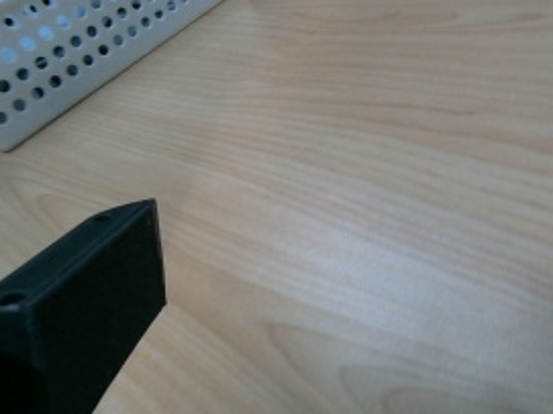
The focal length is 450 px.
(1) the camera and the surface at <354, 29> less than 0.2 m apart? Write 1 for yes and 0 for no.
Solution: 0
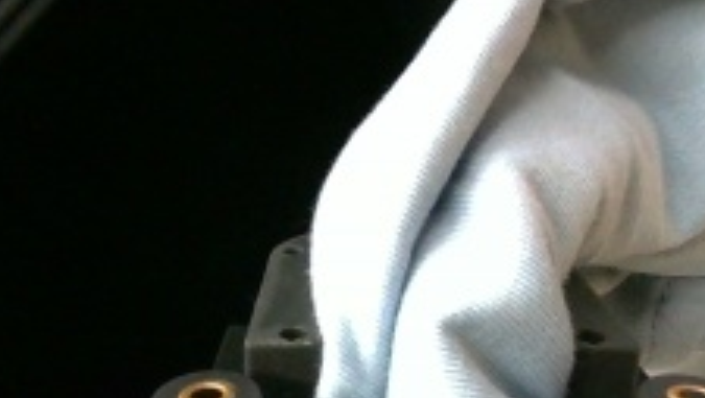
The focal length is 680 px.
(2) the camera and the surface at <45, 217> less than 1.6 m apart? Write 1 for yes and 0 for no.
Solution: 1
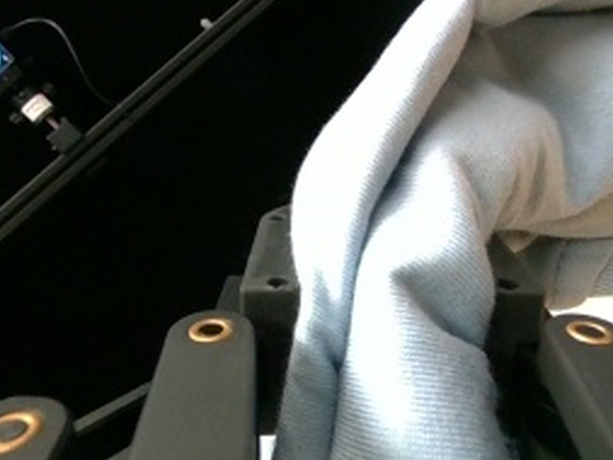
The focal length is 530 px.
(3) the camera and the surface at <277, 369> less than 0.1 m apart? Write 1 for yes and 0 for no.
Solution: 1
